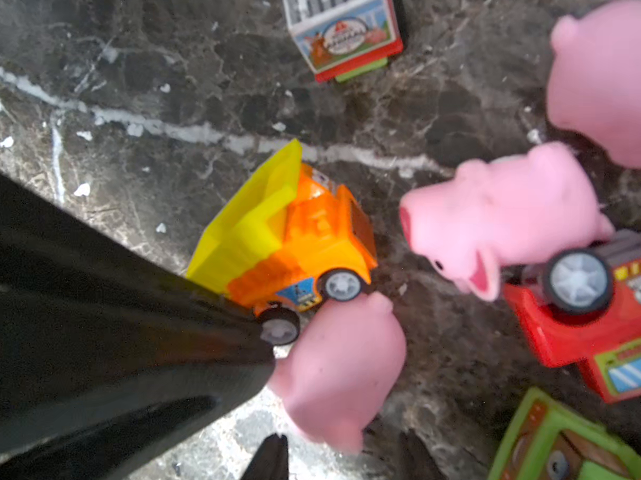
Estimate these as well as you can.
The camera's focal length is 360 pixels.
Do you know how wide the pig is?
2.9 cm
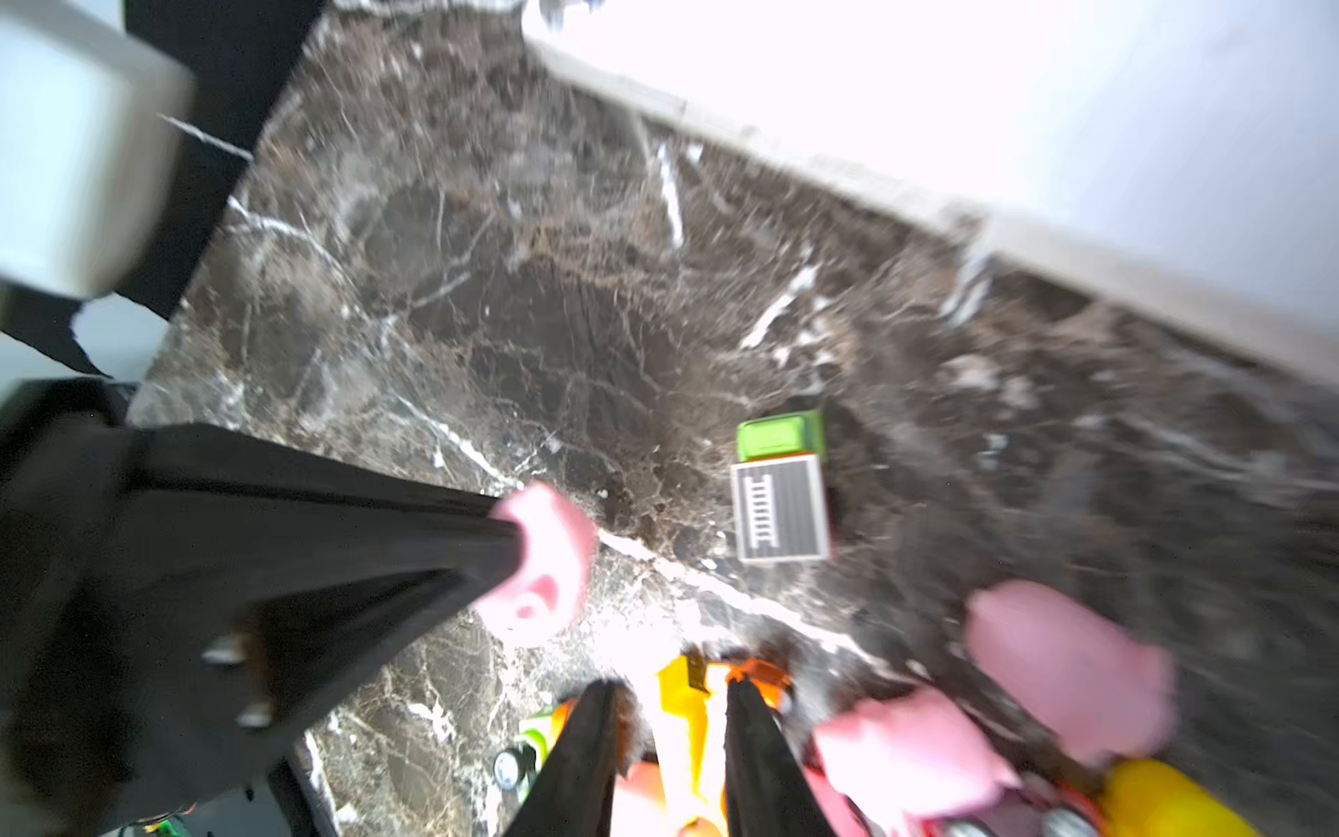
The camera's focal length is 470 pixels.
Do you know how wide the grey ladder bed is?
2.7 cm
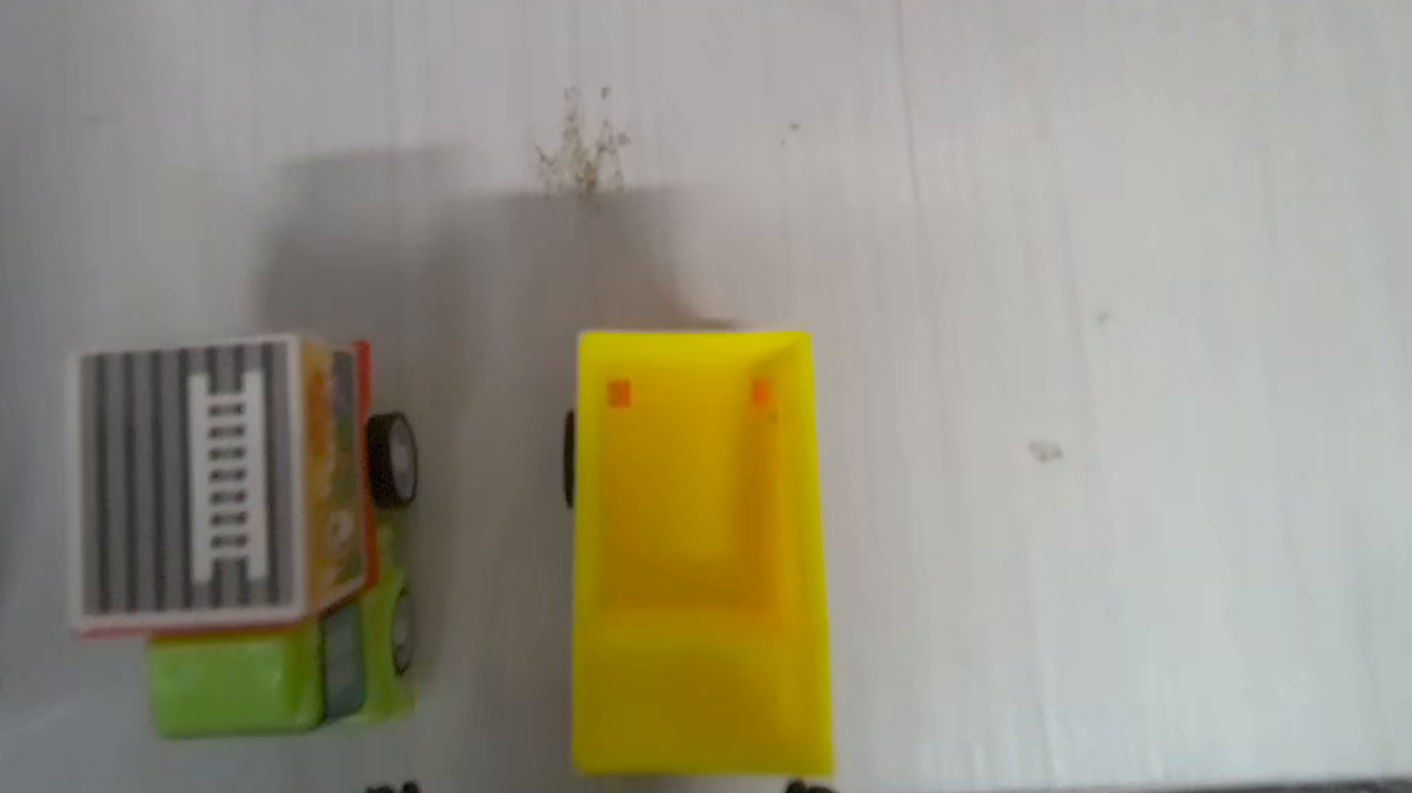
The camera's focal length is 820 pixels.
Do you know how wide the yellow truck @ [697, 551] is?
2.6 cm
